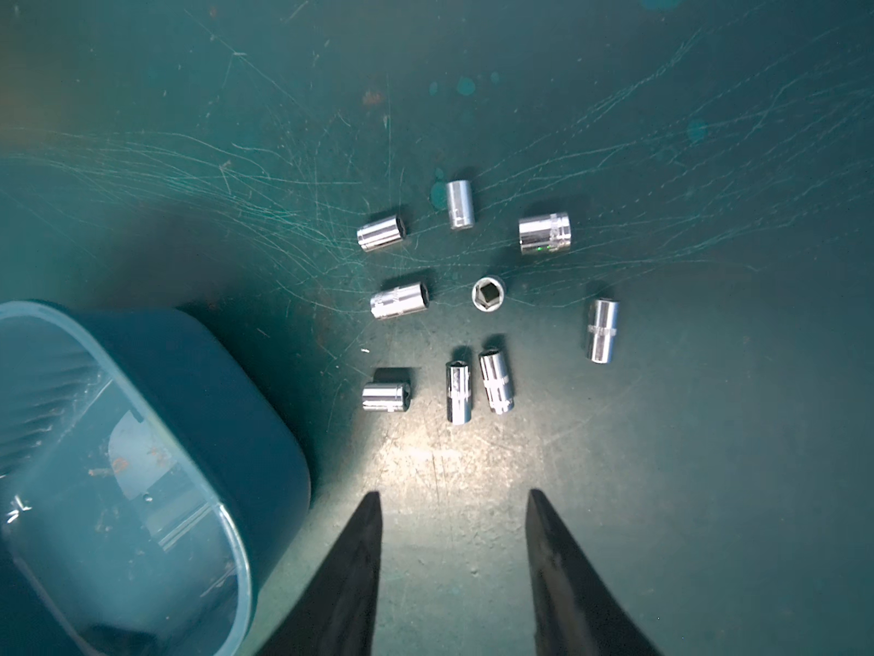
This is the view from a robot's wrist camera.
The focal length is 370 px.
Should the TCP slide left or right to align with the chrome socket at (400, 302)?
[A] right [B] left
B
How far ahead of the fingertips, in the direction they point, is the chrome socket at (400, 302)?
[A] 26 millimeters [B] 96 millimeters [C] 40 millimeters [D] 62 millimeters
B
